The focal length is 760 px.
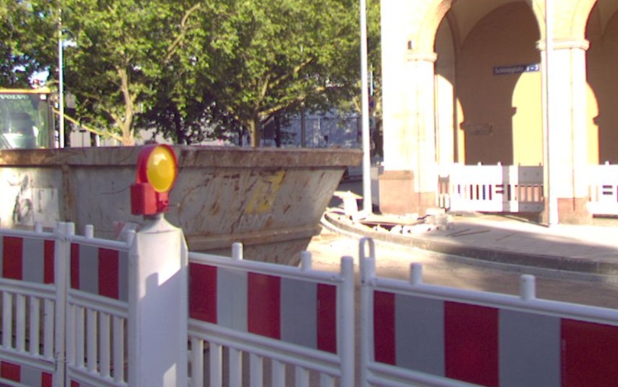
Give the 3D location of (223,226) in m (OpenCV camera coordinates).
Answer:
(-0.60, 0.22, 5.29)

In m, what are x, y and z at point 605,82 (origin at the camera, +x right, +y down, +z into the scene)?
(6.49, -2.39, 16.86)

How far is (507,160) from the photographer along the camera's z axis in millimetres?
18091

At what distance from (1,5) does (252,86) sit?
1819 centimetres

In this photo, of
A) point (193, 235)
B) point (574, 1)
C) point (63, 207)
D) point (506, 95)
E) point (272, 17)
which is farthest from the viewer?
point (272, 17)

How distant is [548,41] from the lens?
559 inches

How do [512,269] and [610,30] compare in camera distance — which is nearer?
[512,269]

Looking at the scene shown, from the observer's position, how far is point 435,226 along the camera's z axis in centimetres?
1411

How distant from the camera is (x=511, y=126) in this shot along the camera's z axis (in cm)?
1798

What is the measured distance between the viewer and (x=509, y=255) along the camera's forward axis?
1121 centimetres

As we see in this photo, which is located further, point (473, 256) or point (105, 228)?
point (473, 256)

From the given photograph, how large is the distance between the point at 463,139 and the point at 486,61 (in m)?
1.89

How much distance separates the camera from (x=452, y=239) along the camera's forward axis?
13003mm

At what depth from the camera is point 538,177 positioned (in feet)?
51.1

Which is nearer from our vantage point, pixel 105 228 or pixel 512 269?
pixel 105 228

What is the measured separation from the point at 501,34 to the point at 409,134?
4007 millimetres

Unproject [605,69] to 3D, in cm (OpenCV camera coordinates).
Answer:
(648, -267, 1684)

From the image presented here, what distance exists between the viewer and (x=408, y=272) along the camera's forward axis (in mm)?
10904

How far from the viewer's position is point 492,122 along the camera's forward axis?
1818 cm

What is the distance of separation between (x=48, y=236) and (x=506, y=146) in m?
14.1

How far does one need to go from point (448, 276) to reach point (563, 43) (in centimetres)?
590

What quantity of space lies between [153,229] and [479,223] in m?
11.1

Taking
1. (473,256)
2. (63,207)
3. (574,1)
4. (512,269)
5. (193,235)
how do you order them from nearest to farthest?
(193,235)
(63,207)
(512,269)
(473,256)
(574,1)
